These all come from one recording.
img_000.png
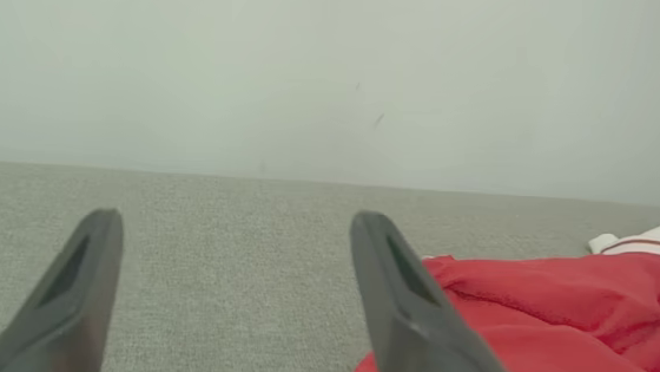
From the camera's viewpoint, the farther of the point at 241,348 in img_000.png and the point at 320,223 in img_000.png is the point at 320,223 in img_000.png.
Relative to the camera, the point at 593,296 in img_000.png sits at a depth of 30.7 centimeters.
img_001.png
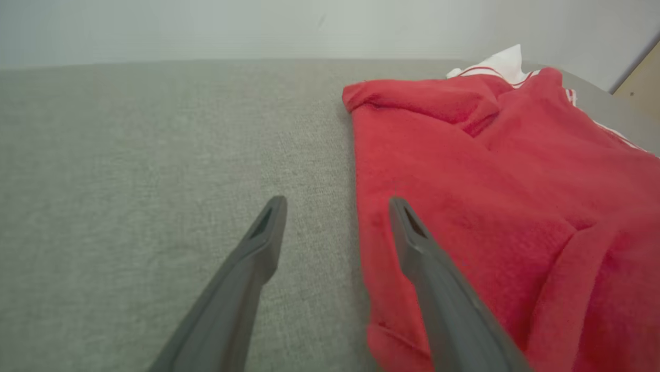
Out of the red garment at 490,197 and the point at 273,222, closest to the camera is the point at 273,222.
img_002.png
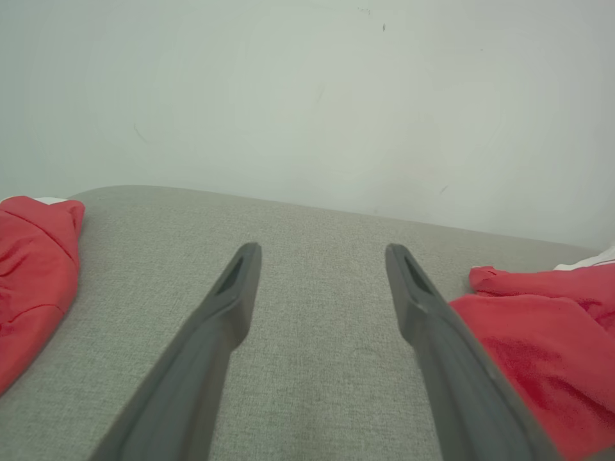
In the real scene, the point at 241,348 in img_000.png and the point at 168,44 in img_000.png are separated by 37.8 centimeters, point to point.
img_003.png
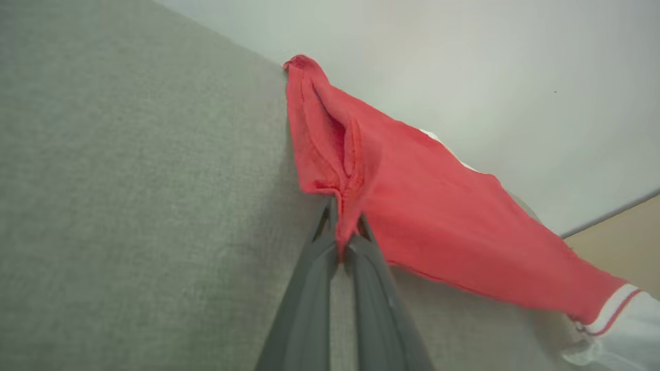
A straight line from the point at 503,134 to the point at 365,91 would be 39.4 centimeters long.
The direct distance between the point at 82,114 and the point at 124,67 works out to 5.9 centimeters.
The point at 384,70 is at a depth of 47.8 centimeters.
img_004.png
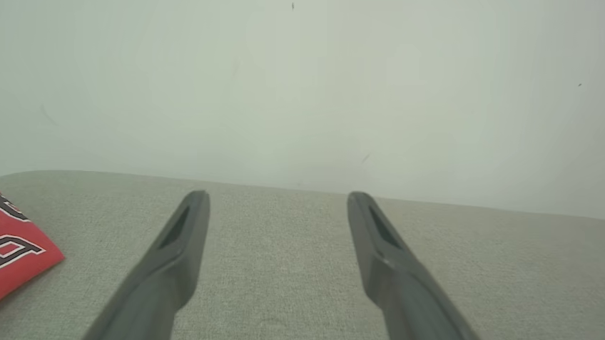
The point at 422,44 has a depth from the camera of 62.5 centimeters.
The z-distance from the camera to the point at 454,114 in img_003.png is 56.8 centimeters.
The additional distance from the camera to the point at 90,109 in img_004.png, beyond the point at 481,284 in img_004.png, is 21.1 centimeters.
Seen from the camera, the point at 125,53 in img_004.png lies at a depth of 54.5 centimeters.
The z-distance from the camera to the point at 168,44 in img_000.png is 54.9 centimeters.
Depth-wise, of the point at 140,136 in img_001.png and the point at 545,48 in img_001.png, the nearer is the point at 140,136 in img_001.png.
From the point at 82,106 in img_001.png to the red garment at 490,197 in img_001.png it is 27.1 centimeters.
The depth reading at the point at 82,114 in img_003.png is 13.4 centimeters.
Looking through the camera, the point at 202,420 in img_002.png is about 6.1 centimeters away.
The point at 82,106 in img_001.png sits 17.2 centimeters from the camera.
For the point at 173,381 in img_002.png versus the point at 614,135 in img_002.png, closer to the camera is the point at 173,381 in img_002.png.
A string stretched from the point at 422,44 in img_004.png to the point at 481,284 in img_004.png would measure 42.6 centimeters.
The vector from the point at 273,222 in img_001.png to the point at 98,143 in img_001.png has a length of 13.7 centimeters.
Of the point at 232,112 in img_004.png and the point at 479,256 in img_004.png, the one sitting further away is the point at 232,112 in img_004.png.
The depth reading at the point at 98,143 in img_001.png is 14.7 centimeters.
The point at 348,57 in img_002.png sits 50.4 centimeters from the camera.
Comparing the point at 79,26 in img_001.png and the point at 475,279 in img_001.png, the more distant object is the point at 79,26 in img_001.png.
